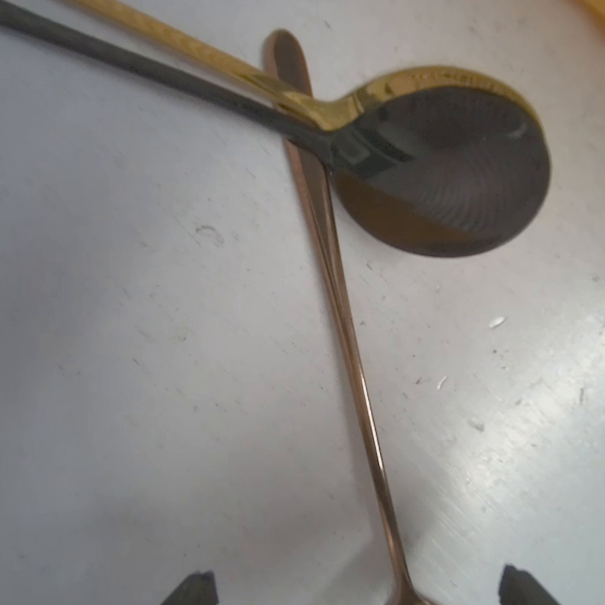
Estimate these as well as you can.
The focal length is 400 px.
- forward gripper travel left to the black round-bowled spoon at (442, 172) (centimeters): 4.6
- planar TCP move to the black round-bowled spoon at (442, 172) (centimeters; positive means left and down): (-2.7, -8.2)
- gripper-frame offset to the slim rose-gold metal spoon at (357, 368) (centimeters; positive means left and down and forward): (-0.7, -3.1, 4.2)
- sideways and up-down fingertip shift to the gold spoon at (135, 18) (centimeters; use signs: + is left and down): (5.4, -11.5)
